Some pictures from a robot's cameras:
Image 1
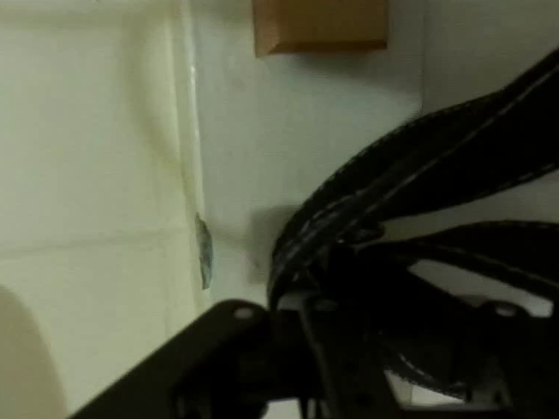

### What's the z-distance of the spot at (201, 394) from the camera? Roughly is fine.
10 cm

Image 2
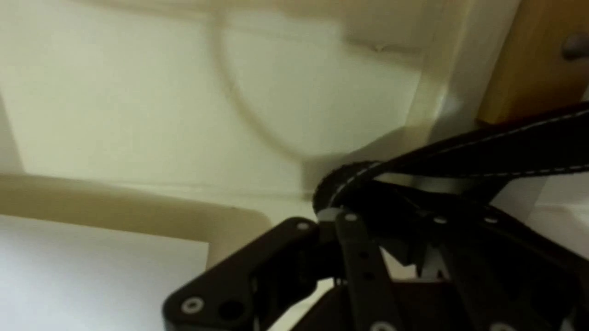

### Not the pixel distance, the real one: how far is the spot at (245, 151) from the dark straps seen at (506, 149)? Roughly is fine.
12 cm

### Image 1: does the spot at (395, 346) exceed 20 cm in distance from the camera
no

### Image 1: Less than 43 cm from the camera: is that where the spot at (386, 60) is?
yes

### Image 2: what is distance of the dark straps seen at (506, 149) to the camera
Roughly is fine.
15 cm

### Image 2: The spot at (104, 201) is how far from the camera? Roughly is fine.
17 cm

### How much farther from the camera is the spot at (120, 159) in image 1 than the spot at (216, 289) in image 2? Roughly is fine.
11 cm

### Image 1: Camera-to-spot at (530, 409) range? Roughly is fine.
9 cm

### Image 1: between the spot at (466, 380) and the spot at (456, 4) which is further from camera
the spot at (456, 4)

